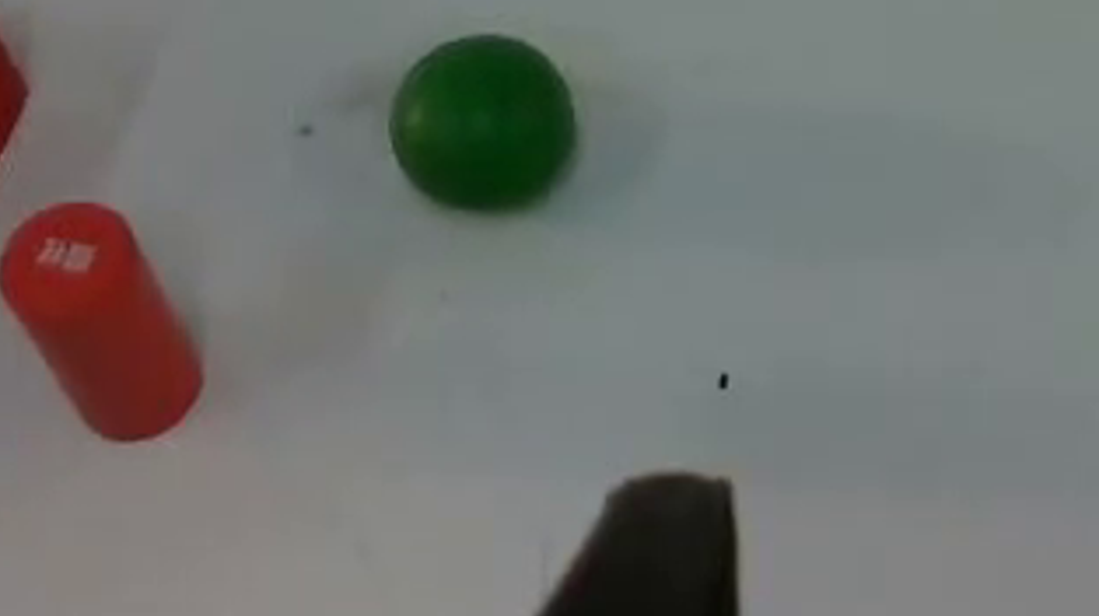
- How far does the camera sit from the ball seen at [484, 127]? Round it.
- The depth is 51 centimetres.
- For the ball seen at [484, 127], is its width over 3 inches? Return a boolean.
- false
